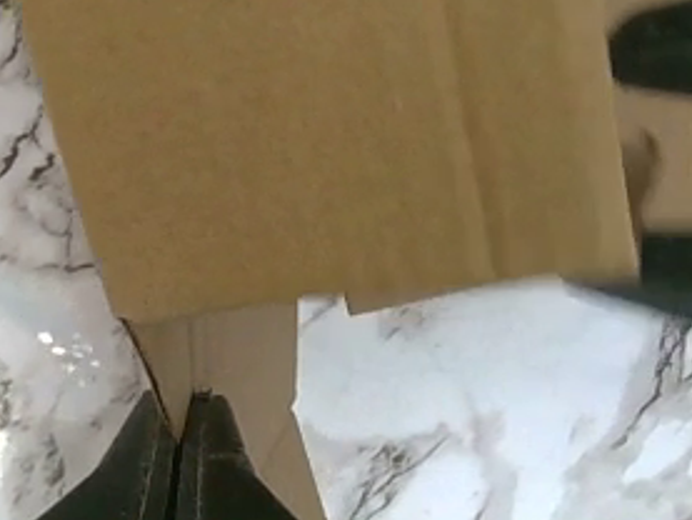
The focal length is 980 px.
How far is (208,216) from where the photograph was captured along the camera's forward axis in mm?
101

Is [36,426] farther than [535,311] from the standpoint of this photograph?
No

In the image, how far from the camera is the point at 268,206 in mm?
98

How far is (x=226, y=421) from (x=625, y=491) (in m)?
0.18

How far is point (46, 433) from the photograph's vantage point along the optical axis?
8.46 inches

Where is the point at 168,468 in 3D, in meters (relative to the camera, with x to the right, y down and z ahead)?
(-0.020, 0.023, 0.108)

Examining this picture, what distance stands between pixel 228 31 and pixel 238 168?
0.54 inches

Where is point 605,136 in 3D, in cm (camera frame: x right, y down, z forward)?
(2.2, -1.0, 8.7)

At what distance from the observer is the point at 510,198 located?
0.297ft

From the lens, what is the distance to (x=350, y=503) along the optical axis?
250 millimetres

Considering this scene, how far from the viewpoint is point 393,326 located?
23.6 centimetres

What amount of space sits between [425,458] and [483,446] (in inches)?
0.63

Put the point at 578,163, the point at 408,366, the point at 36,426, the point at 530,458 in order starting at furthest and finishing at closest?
the point at 530,458 > the point at 408,366 > the point at 36,426 > the point at 578,163

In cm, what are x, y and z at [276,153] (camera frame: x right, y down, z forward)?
(-0.7, -1.0, 9.6)

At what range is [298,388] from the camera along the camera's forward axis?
0.23m

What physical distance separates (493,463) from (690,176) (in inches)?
3.62

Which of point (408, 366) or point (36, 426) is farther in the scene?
point (408, 366)

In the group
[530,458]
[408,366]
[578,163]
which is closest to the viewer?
[578,163]

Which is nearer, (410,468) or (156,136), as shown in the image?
(156,136)

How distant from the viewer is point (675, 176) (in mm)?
211

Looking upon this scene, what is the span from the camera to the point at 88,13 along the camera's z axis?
3.76 inches

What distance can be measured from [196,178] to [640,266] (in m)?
0.04
